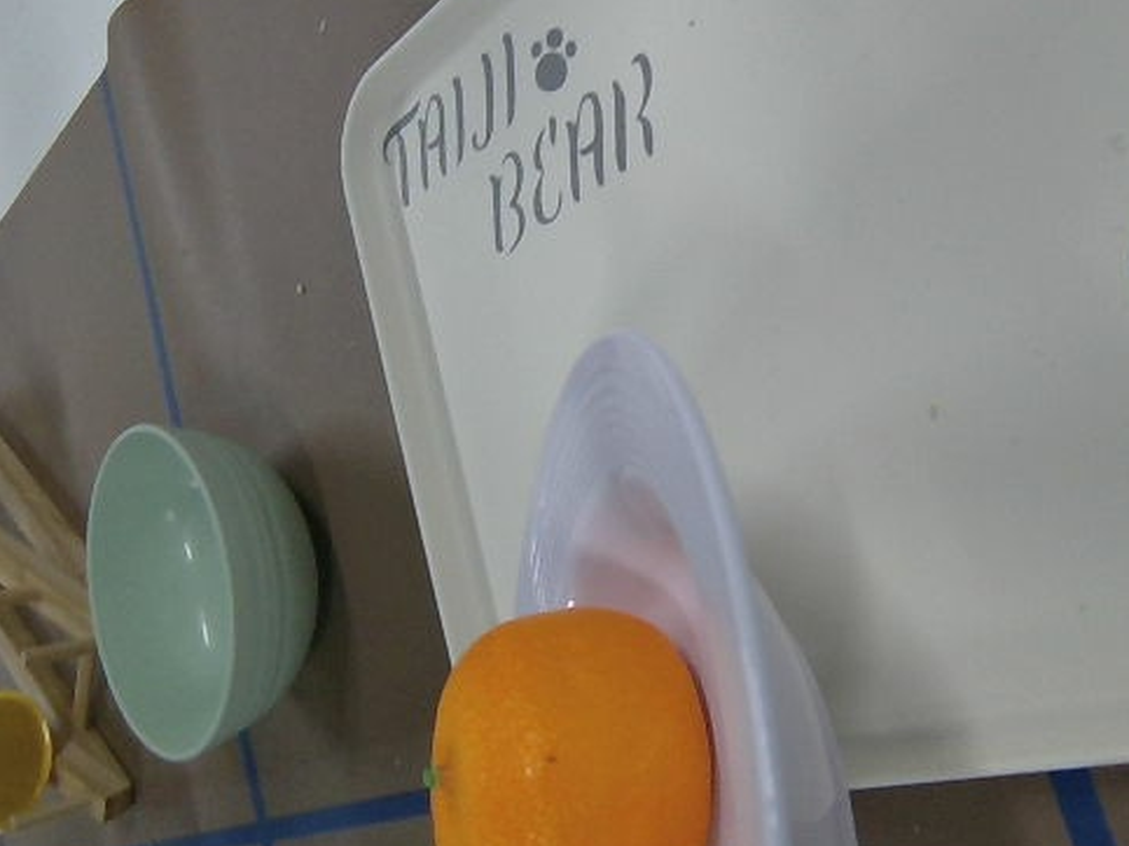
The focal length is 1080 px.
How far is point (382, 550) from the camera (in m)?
0.43
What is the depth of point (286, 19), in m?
0.46
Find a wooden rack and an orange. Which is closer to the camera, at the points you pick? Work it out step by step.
Wooden rack: pixel (17, 576), depth ≈ 59.5 cm
Orange: pixel (571, 770), depth ≈ 19.5 cm
Comparison: 19.5 < 59.5
Answer: orange
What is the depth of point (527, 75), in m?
0.36
